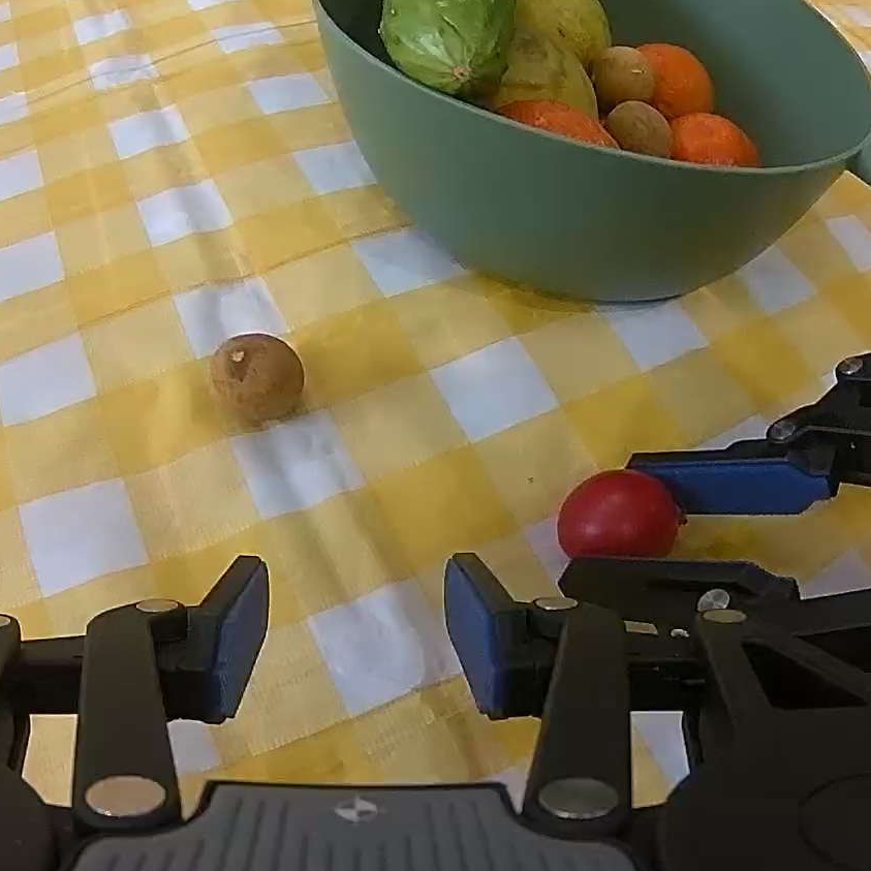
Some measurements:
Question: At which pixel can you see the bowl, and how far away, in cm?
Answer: x=611, y=224, 18.8 centimeters

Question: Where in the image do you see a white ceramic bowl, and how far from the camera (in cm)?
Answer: I don't see any white ceramic bowl in this image.

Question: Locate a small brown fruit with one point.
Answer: x=257, y=378

